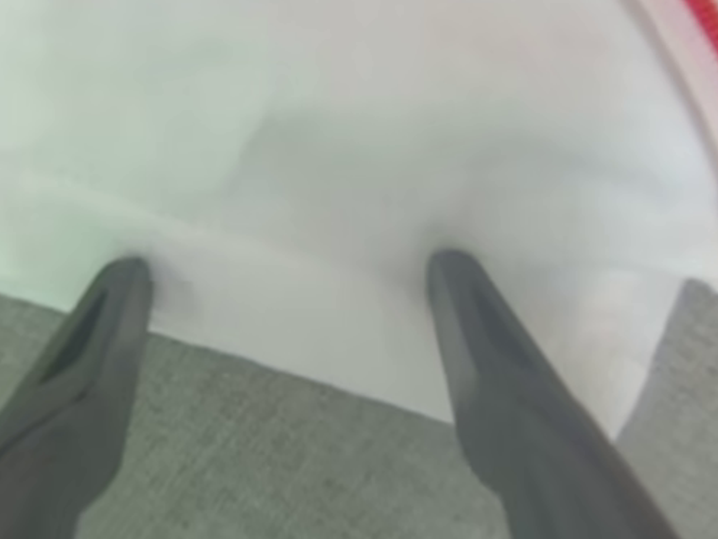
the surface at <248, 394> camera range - 10 centimeters.
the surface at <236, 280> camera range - 10 centimeters.
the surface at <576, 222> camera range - 10 centimeters.
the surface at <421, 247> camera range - 10 centimeters.
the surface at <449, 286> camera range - 9 centimeters.
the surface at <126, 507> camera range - 11 centimeters.
